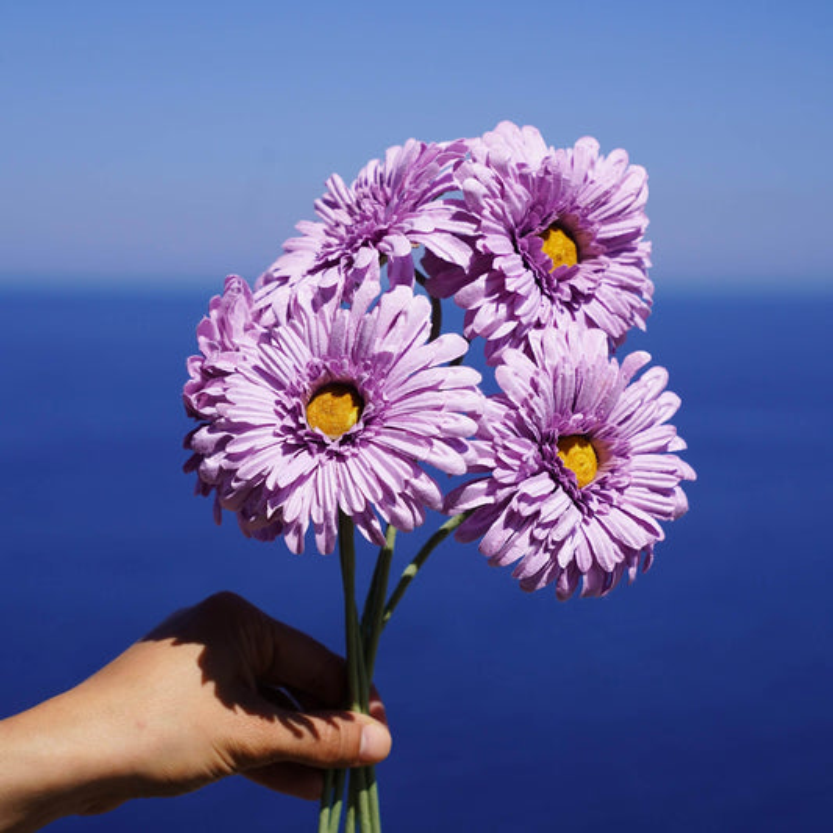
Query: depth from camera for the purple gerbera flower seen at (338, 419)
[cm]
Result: 51.5 centimetres
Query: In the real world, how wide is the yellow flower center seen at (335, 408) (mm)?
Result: 22 millimetres
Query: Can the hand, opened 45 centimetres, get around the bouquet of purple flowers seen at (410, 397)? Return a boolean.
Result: true
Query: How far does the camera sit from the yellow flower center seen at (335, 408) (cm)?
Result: 51.7 centimetres
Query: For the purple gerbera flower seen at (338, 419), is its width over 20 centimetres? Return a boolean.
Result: false
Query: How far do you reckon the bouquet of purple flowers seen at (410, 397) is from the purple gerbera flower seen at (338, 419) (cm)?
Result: 2.8 centimetres
